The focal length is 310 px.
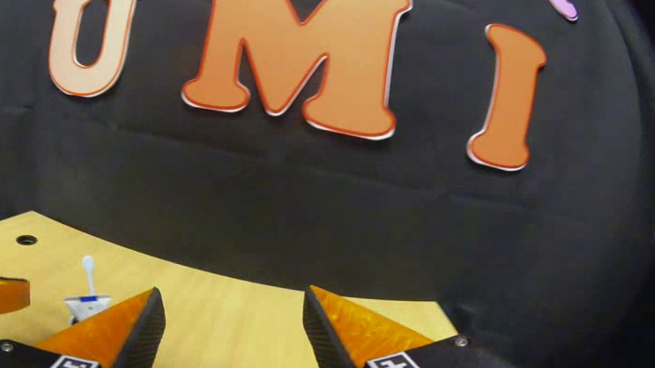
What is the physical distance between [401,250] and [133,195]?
22.38 inches

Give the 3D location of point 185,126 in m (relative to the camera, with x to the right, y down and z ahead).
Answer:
(-0.249, -0.117, 0.477)

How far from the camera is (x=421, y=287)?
61.3cm

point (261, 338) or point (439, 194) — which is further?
point (439, 194)

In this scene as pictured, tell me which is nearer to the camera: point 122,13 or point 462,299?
point 122,13

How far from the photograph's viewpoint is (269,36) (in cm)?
42.0

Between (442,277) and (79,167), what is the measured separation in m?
0.87

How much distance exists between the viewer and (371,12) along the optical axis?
41.6cm

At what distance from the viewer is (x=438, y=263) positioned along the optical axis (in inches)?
23.23

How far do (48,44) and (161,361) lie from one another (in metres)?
0.82

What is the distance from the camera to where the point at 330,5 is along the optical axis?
407mm

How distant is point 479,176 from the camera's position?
1.717 feet

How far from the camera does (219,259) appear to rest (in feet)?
1.91

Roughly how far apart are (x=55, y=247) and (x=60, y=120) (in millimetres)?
350

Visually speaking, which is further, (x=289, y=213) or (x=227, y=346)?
(x=289, y=213)

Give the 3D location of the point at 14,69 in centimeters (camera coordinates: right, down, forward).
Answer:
(-81.0, -35.9, 40.0)

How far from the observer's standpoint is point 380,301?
2.093 feet

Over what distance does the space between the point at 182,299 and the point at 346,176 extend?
1.302 ft

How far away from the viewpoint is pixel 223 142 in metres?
0.49

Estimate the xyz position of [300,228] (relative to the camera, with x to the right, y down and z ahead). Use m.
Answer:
(-0.047, 0.093, 0.552)

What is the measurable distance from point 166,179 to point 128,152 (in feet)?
0.34
